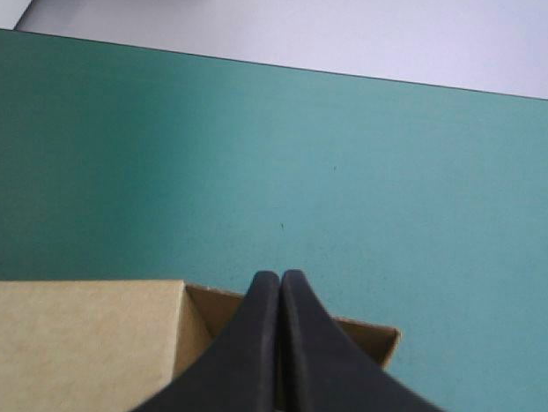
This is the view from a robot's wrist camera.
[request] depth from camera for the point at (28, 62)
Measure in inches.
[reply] roughly 20.1 in
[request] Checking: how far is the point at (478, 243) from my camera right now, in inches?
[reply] roughly 16.8 in
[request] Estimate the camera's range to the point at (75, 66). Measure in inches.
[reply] roughly 20.1 in
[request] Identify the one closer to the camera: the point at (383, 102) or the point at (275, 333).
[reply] the point at (275, 333)
